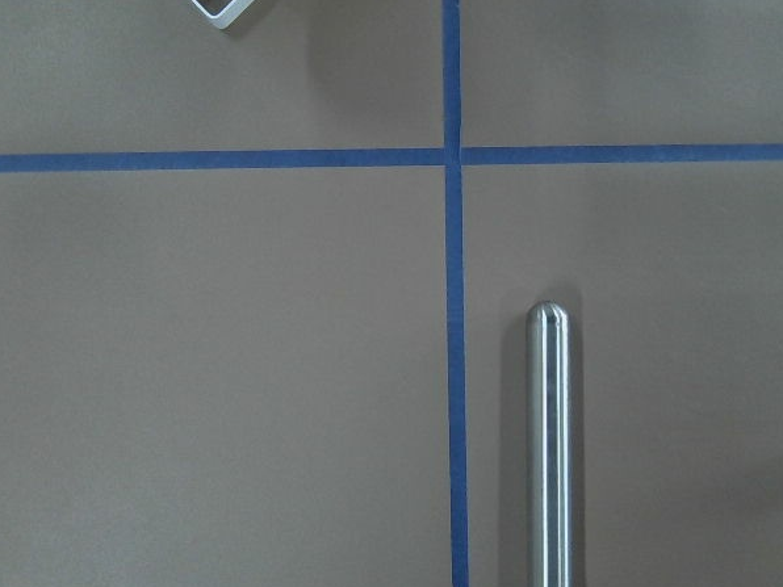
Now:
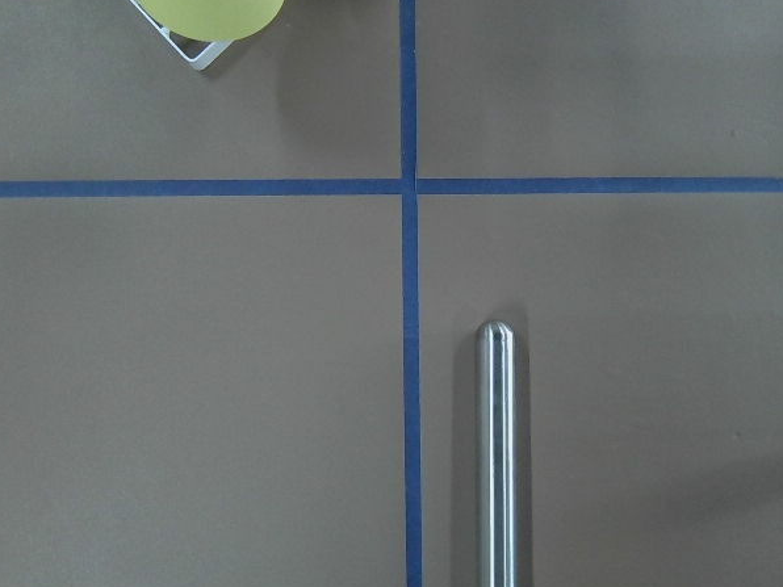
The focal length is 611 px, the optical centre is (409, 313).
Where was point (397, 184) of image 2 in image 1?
[439, 154]
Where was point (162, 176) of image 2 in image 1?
[183, 147]
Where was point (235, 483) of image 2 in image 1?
[269, 479]
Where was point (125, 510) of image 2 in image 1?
[152, 507]
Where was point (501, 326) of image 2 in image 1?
[554, 308]
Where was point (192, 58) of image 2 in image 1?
[214, 15]
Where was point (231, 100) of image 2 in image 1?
[257, 62]
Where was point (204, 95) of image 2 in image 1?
[227, 56]
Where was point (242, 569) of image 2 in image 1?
[278, 568]
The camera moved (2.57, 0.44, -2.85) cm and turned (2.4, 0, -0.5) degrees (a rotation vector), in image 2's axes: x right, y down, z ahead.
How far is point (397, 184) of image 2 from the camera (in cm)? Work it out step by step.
In image 1: (439, 154)
Lens distortion: small
Corrected for the turn = (439, 154) rotated by (-2.4, 0, 0.5) degrees = (440, 181)
Disparity in x = 440 − 397 = 43 px
Pixels from centre = 440 − 409 = 31 px
Depth = (focal length × move right − pixels from centre × move ahead) ÷ disparity = (611 × 2.57 − 31 × (-2.85)) ÷ 43 = (1570.27 − (-88.35)) ÷ 43 = 1658.62 ÷ 43 = 38.6 cm
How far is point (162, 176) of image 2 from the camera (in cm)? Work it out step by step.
In image 1: (183, 147)
Lens distortion: small
Corrected for the turn = (183, 147) rotated by (-2.4, 0, 0.5) degrees = (187, 172)
Disparity in x = 187 − 162 = 25 px
Pixels from centre = 187 − 409 = -222 px
Depth = (focal length × move right − pixels from centre × move ahead) ÷ disparity = (611 × 2.57 − (-222) × (-2.85)) ÷ 25 = (1570.27 − 632.7) ÷ 25 = 937.57 ÷ 25 = 37.5 cm
